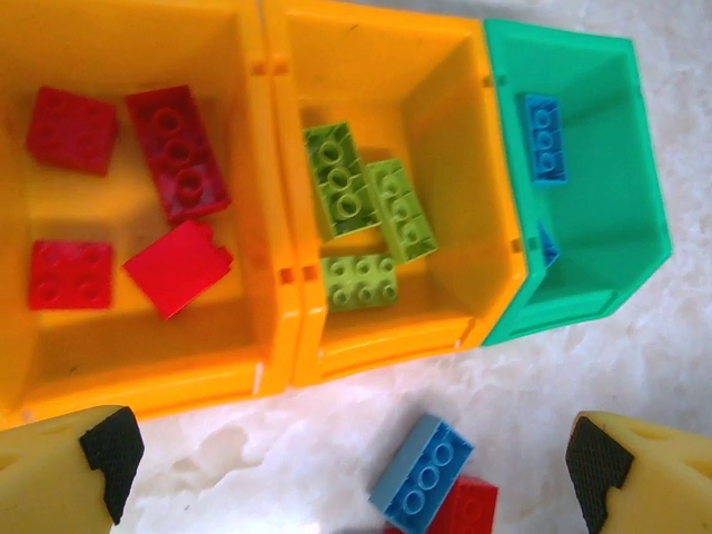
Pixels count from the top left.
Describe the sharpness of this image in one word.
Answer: Soft
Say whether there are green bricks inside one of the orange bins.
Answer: Yes, one of the orange bins holds green bricks.
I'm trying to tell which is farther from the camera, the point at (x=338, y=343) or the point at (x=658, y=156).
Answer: point at (x=658, y=156)
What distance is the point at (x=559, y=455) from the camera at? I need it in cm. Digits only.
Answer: 32.4
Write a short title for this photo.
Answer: Sorting Toy Bricks by Color
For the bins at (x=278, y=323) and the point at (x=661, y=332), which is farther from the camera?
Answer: point at (x=661, y=332)
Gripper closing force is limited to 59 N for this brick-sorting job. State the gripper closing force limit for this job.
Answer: The gripper closing force limit is 59 N.
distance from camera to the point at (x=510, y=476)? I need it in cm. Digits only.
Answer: 30.6
